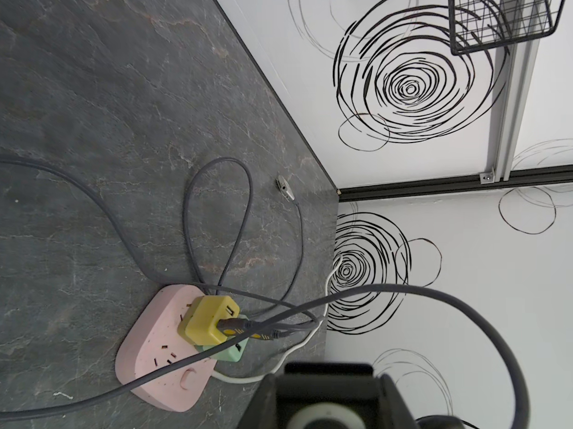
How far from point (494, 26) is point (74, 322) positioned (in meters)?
0.618

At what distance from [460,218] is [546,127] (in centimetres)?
26.2

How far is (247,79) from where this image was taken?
50.4 cm

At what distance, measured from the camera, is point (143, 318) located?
0.315 m

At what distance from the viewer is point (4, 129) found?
0.803 ft

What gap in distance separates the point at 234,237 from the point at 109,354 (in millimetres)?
196

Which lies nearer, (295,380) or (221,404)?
(295,380)

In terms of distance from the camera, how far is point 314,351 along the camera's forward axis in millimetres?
657

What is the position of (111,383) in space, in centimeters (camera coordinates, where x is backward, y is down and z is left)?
(-29.6, 13.9, 15.1)

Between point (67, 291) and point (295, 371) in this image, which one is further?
point (67, 291)

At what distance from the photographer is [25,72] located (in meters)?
0.256

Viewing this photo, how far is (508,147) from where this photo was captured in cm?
58.8

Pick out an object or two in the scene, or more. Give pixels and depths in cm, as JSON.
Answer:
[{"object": "pink power strip", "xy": [157, 360], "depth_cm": 30.2}, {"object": "green adapter", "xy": [231, 354], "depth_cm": 32.1}, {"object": "yellow adapter", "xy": [207, 319], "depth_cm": 30.7}]

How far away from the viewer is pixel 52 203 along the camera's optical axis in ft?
0.876

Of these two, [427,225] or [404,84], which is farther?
[427,225]

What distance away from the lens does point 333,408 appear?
7.8 centimetres

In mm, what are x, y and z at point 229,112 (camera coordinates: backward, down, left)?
(-462, -139, 79)

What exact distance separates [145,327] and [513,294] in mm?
700
